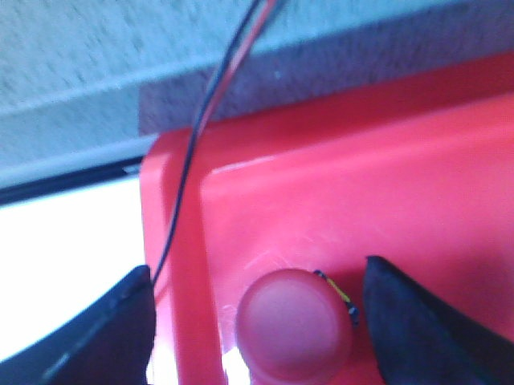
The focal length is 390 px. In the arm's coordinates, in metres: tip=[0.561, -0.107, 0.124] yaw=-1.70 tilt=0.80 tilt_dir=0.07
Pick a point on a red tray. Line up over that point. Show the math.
Red tray: at (395, 170)
Spot straight below the gripper: (274, 299)
Error right in the picture: about 0.056 m
Error up in the picture: about 0.074 m
Picture right, in the arm's axes = (cos(yaw), sin(yaw)) = (cos(-1.70), sin(-1.70)) = (-0.129, -0.992)
Picture up, in the arm's axes = (-sin(yaw), cos(yaw)) = (0.992, -0.129)
Move = error right * picture right + error up * picture up = 0.056 * (-0.129, -0.992) + 0.074 * (0.992, -0.129) = (0.066, -0.065) m
New position = tip + move = (0.561, -0.107) + (0.066, -0.065) = (0.627, -0.172) m
Length of the move = sqrt(0.066^2 + (-0.065)^2) = 0.093 m
Already lined up (within 0.02 m)? 0.093 >= 0.02, so no
